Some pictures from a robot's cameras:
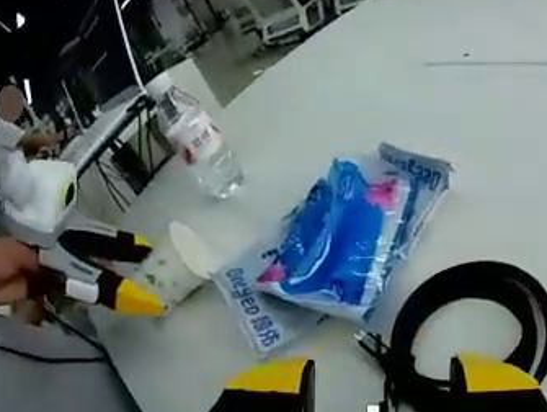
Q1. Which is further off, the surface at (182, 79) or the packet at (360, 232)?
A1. Between the packet at (360, 232) and the surface at (182, 79), the one that lies farther from the camera is the surface at (182, 79).

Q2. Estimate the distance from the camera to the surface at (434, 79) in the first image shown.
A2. From the look of it, the surface at (434, 79) in the first image shown is 40.4 centimetres from the camera.

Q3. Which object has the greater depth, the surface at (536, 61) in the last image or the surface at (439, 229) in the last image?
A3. Between the surface at (536, 61) in the last image and the surface at (439, 229) in the last image, the more distant from the lens is the surface at (536, 61) in the last image.

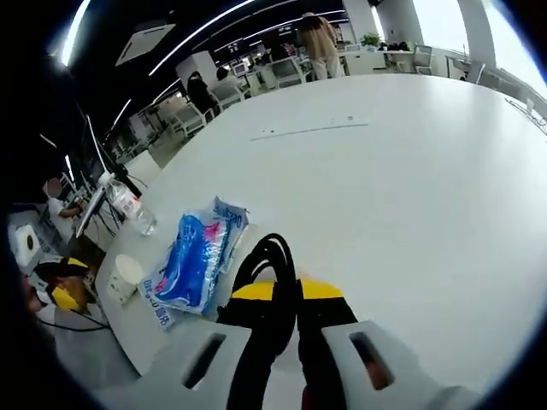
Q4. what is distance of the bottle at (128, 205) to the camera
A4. Seen from the camera, the bottle at (128, 205) lies at a depth of 27.3 centimetres.

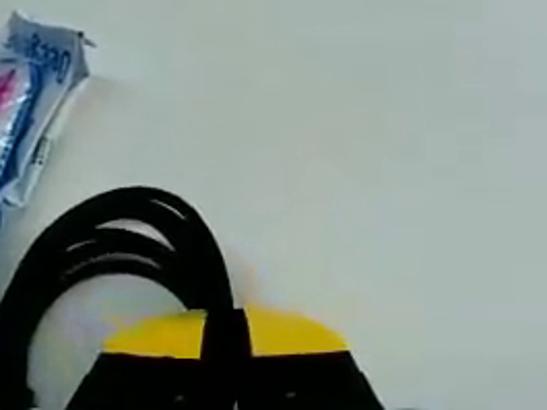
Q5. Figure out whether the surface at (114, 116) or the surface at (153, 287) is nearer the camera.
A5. Of the surface at (153, 287) and the surface at (114, 116), the camera is closer to the surface at (153, 287).

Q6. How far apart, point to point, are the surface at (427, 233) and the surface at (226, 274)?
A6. The 3D distance between the surface at (427, 233) and the surface at (226, 274) comes to 6.9 centimetres.

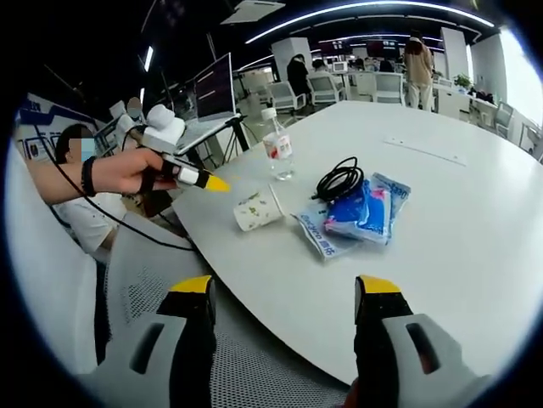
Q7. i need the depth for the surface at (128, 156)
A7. The distance from the camera to the surface at (128, 156) is 20.2 centimetres.

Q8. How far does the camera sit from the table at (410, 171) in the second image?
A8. From the lens, the table at (410, 171) in the second image is about 20.7 centimetres away.

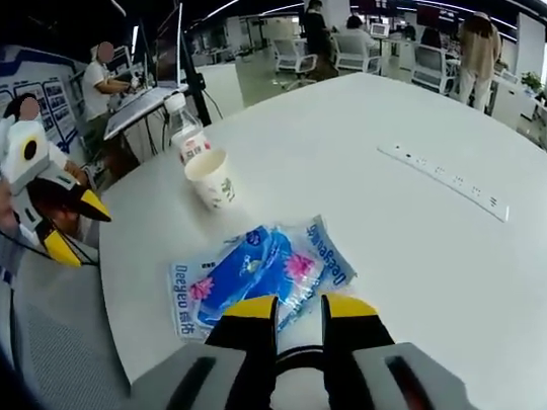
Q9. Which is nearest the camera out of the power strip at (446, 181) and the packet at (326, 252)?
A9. Weighing the power strip at (446, 181) against the packet at (326, 252) for camera distance, the nearer is the packet.

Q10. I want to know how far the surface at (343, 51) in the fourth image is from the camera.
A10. The estimated depth of the surface at (343, 51) in the fourth image from the camera is 245.8 centimetres.

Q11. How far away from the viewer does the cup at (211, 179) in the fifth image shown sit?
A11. The estimated depth of the cup at (211, 179) in the fifth image shown from the camera is 27.4 centimetres.

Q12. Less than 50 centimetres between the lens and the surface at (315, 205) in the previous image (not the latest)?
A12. Yes.

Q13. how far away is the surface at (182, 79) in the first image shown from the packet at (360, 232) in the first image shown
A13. Straight-line distance, the packet at (360, 232) in the first image shown to the surface at (182, 79) in the first image shown: 206.2 centimetres.

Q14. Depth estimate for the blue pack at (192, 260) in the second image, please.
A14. From the lens, the blue pack at (192, 260) in the second image is about 19.8 centimetres away.

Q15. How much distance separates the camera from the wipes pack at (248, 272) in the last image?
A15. The wipes pack at (248, 272) in the last image has a depth from the camera of 21.3 centimetres.

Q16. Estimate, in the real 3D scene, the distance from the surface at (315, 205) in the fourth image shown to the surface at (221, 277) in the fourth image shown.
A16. The estimated distance from the surface at (221, 277) in the fourth image shown to the surface at (315, 205) in the fourth image shown is 21.1 centimetres.

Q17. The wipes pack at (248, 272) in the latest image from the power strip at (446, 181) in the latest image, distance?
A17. The straight-line distance between the wipes pack at (248, 272) in the latest image and the power strip at (446, 181) in the latest image is 35.0 centimetres.

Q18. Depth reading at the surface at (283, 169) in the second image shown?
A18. The camera sees the surface at (283, 169) in the second image shown at a depth of 30.8 centimetres.

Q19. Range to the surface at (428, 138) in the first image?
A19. The camera is separated from the surface at (428, 138) in the first image by 32.5 centimetres.

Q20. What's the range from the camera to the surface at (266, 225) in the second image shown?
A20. The camera's distance to the surface at (266, 225) in the second image shown comes out to 23.3 centimetres.

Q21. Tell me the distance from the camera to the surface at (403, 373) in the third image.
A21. The depth of the surface at (403, 373) in the third image is 12.6 centimetres.

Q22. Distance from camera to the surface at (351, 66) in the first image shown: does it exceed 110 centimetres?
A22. No.

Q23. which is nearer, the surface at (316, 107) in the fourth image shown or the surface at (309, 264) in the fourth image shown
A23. Measured from the camera, the closer of the surface at (316, 107) in the fourth image shown and the surface at (309, 264) in the fourth image shown is the surface at (309, 264) in the fourth image shown.

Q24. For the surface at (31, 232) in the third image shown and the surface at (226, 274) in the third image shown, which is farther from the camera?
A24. Of the two, the surface at (31, 232) in the third image shown and the surface at (226, 274) in the third image shown, the farther is the surface at (31, 232) in the third image shown.

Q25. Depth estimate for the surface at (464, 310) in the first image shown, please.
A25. From the look of it, the surface at (464, 310) in the first image shown is 18.8 centimetres from the camera.

